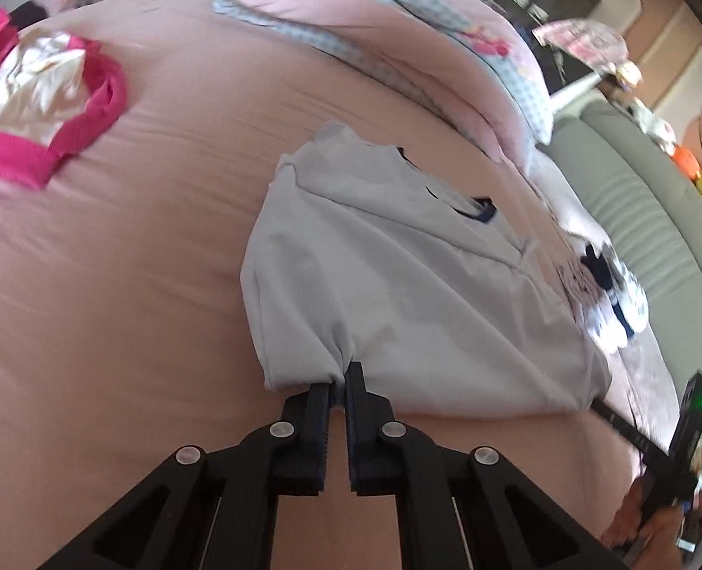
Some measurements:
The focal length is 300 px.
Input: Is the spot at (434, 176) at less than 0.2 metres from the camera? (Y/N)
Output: N
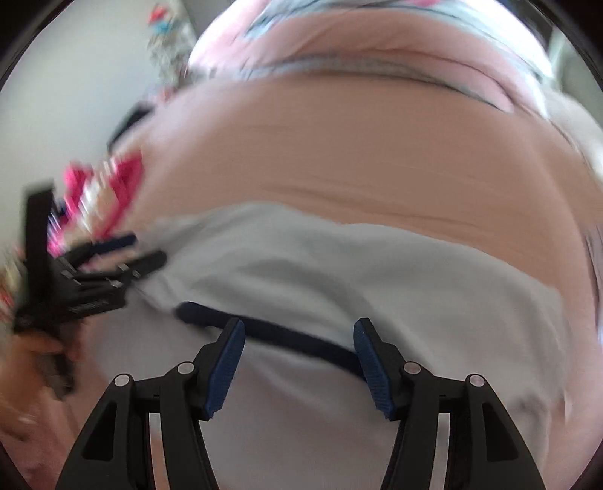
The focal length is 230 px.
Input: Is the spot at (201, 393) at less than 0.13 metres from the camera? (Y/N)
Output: Y
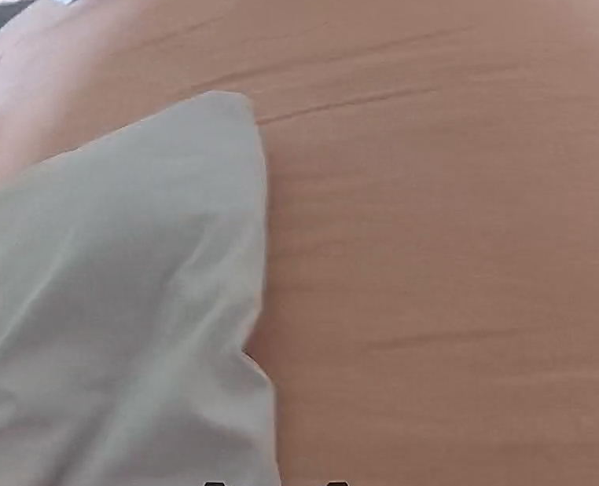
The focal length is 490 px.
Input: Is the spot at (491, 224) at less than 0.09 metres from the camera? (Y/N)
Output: N
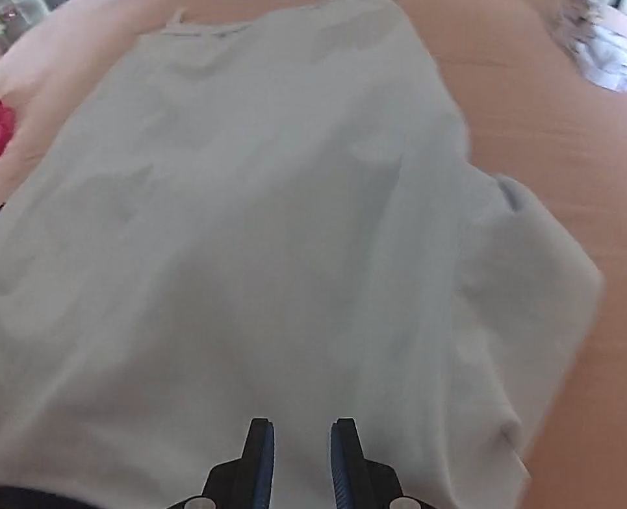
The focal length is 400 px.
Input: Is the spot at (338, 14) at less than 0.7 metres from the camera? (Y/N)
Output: Y
